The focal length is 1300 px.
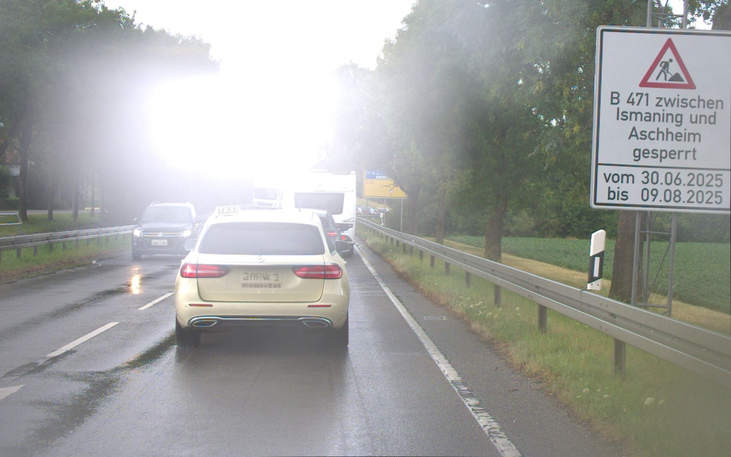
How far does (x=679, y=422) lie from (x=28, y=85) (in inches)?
1826

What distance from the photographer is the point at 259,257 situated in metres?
12.9

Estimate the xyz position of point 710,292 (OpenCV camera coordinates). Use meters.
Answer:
(10.99, 2.16, 41.25)

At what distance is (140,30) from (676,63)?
4880cm

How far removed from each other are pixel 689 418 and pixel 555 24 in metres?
11.9

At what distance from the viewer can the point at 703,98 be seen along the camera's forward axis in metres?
17.8

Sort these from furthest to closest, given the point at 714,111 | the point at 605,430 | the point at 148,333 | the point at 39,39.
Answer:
the point at 39,39 > the point at 714,111 > the point at 148,333 > the point at 605,430

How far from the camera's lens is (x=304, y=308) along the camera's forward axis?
12861 mm

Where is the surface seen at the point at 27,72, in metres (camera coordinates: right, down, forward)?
(-13.15, -5.91, 51.11)

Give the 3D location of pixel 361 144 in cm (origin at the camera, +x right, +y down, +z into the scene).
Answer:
(-7, -482, 7958)

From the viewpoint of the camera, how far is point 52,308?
1898cm

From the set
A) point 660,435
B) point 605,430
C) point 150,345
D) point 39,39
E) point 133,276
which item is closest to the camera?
point 660,435

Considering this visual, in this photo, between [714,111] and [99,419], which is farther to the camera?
[714,111]

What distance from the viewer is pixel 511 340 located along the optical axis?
1415 centimetres

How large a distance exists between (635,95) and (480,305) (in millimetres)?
3570

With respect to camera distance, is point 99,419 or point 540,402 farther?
point 540,402

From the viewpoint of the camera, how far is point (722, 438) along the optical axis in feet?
26.7

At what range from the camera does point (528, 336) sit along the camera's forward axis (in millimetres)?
14387

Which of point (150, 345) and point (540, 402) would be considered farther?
point (150, 345)

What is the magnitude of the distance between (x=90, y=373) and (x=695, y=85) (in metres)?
9.94

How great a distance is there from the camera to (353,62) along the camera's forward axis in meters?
79.5

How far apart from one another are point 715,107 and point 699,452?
431 inches

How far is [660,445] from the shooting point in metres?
7.82
